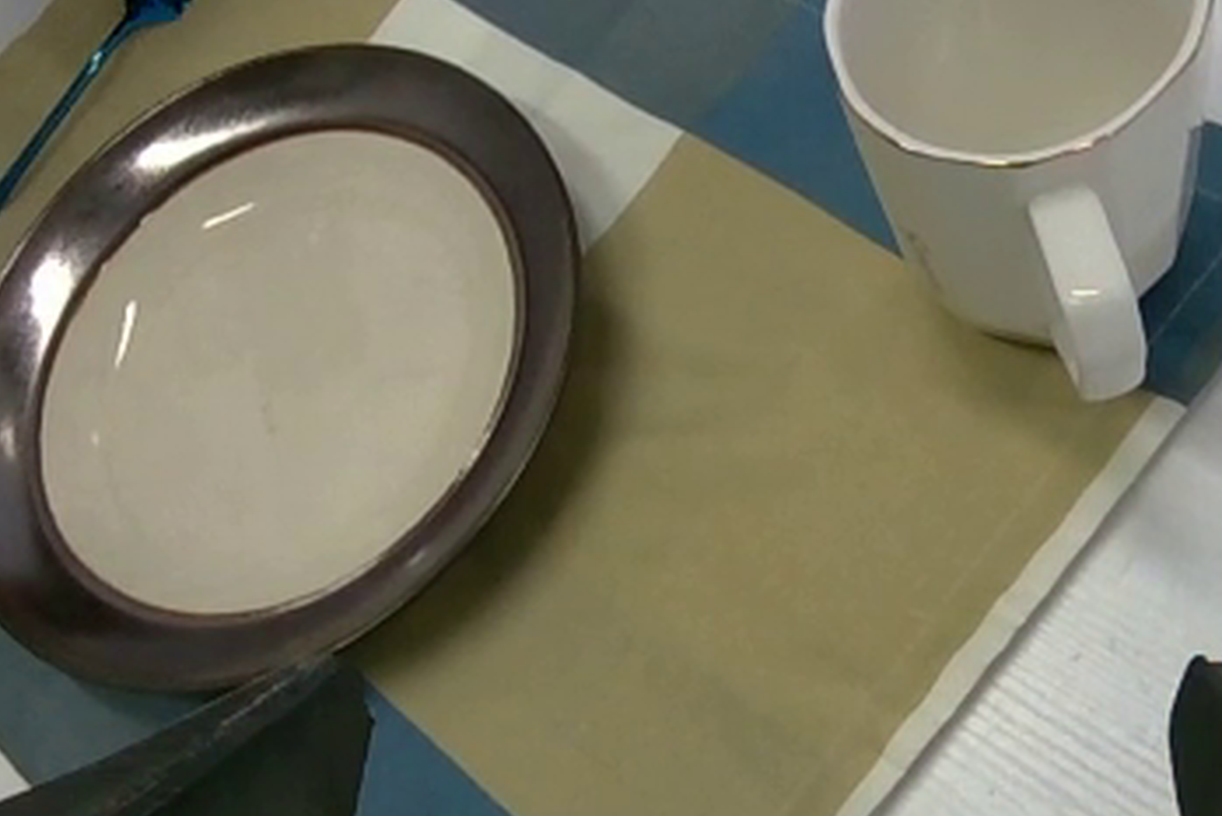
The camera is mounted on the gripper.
how wide would u say the plate is
=> 22.1 centimetres wide.
Which one's further back, the plate or the mug?
=> the plate
